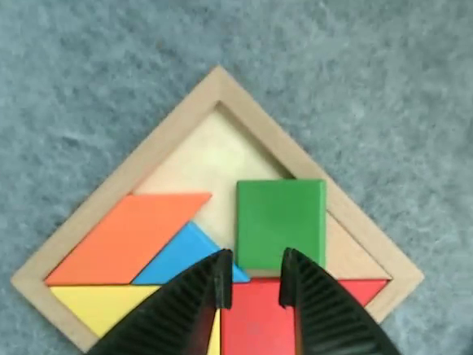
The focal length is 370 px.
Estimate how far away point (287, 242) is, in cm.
14.5
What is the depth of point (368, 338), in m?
0.086
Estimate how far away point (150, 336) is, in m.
0.085
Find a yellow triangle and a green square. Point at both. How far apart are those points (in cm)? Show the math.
Yellow triangle: pixel (101, 305), depth ≈ 14.8 cm
Green square: pixel (282, 213), depth ≈ 14.5 cm
Difference across the image ≈ 8.1 cm
Depth difference = 14.8 − 14.5 = 0.3 cm
Straight-line distance = √(difference across the image² + depth difference²) = √(8.1² + 0.3²) = 8.1 cm
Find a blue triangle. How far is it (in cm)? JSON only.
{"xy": [190, 246], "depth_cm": 14.9}
